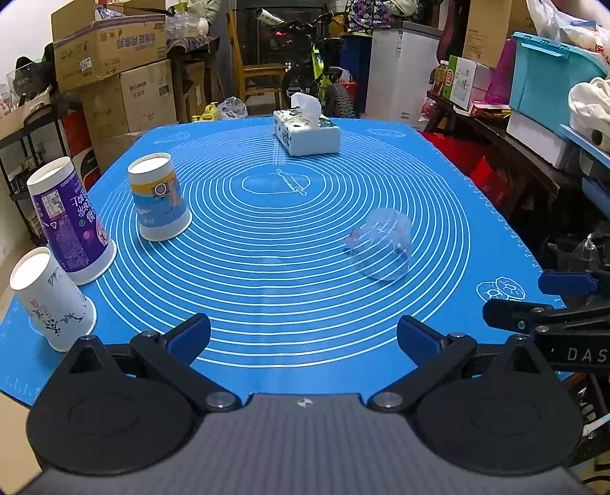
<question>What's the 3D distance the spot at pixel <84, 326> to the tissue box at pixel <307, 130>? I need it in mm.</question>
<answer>411 millimeters or so.</answer>
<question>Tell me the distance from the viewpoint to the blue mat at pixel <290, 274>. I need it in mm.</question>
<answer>That's 267 millimeters.</answer>
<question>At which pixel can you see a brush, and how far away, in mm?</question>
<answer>I can't spot any brush.</answer>
